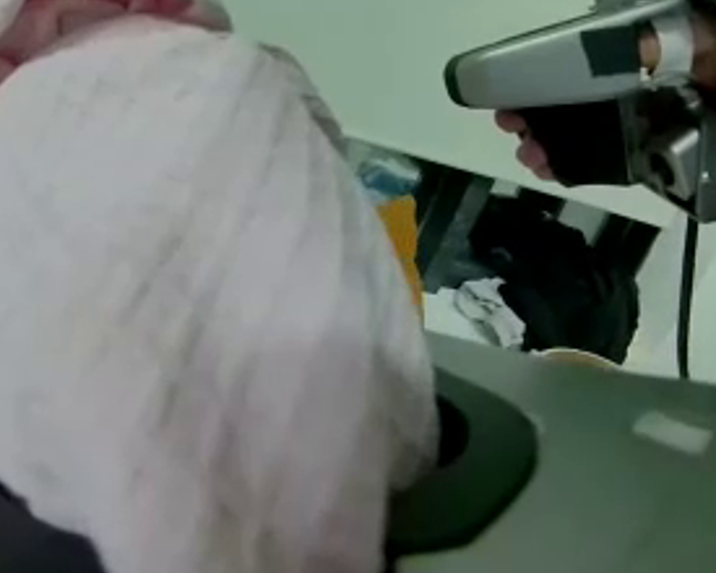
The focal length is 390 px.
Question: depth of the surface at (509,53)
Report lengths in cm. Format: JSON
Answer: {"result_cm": 14}

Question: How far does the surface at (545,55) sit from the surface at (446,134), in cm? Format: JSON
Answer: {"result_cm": 86}

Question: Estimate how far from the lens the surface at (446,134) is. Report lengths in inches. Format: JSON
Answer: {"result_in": 37}

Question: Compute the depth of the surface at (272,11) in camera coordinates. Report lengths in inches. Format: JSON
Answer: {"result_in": 26}

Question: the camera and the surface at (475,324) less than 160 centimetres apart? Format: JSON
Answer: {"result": true}

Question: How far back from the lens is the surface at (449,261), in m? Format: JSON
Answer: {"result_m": 1.25}

